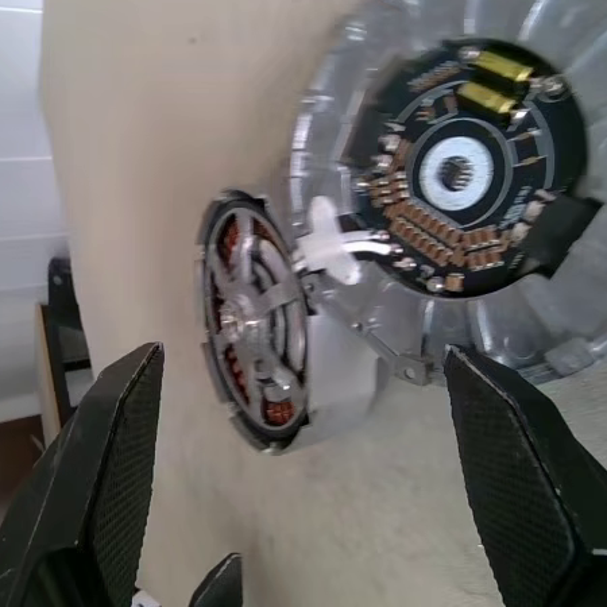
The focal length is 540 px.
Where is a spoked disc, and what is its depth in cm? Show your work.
Location: (252, 321)
Edge pixels: (249, 196), (263, 449)
Span in the image = √((263 - 249)² + (449 - 196)²) = 253 px
Real span ≈ 9.4 cm
Depth = focal length × real span / span in the image = 540 × 9.4 / 253 = 20.1 cm
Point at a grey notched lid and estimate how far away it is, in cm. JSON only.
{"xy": [493, 162], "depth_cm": 10.8}
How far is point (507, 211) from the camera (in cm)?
10.7
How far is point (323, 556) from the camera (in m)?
0.198
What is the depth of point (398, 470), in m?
0.154
